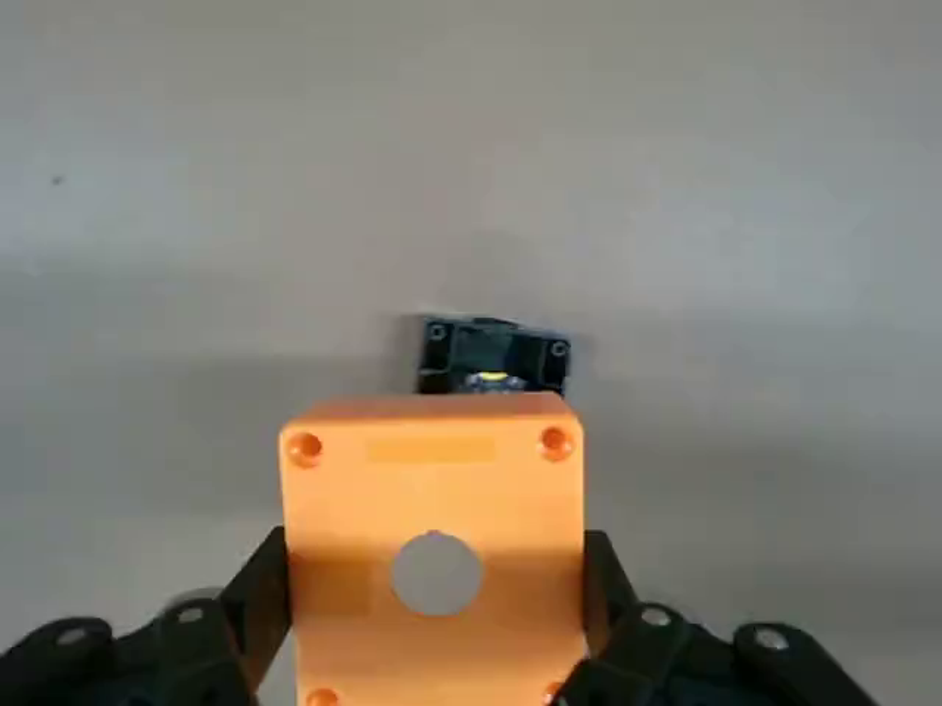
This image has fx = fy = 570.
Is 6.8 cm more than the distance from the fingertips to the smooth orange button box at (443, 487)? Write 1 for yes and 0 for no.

1

